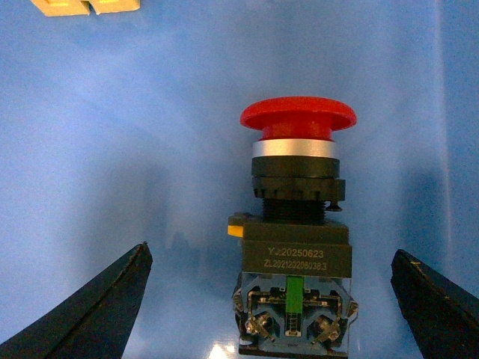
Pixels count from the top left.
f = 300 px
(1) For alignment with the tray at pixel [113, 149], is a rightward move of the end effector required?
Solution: No
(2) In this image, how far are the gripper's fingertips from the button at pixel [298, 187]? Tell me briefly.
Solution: About 0.027 m.
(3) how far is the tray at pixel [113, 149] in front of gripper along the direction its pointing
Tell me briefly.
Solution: About 0.039 m along the axis.
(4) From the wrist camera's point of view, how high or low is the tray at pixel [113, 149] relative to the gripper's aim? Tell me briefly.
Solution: It's 0.019 m up.
